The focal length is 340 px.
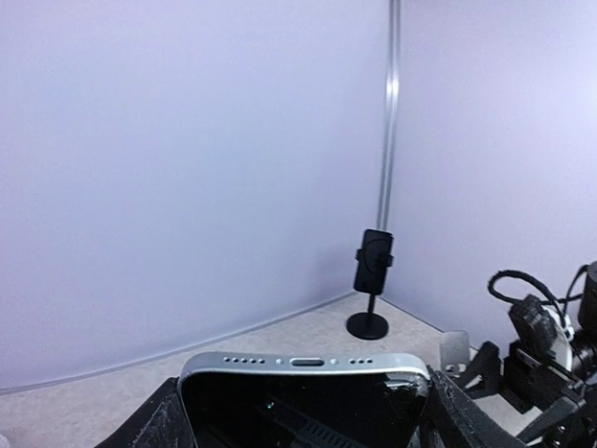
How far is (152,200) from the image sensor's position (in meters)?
0.631

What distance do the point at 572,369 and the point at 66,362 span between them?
86.1 centimetres

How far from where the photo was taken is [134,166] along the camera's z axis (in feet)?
1.942

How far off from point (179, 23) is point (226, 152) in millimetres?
291

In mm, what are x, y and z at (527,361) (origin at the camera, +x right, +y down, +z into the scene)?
(217, 129, 252)

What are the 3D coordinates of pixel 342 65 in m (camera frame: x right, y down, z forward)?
(0.115, -0.413, 0.816)

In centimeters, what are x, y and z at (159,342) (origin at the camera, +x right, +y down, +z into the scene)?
(-32.3, 27.6, 71.1)

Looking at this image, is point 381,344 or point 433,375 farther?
point 381,344

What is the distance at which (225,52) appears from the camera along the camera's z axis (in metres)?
0.634

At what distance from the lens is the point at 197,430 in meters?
0.081

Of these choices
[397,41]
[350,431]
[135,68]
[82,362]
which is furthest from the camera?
[397,41]

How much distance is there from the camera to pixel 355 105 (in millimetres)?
878

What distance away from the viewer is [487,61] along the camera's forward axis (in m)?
0.680

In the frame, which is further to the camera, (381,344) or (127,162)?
(381,344)

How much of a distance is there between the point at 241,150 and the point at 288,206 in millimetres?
194

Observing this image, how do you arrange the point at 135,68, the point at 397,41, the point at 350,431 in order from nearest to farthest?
the point at 350,431, the point at 135,68, the point at 397,41

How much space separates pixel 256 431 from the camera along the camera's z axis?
3.12 inches

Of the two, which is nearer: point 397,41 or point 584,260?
point 584,260

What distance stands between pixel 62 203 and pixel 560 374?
0.756m

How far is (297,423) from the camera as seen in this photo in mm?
79

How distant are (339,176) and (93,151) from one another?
61.4 centimetres

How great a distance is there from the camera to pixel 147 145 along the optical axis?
1.957ft

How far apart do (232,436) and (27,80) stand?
0.652 meters
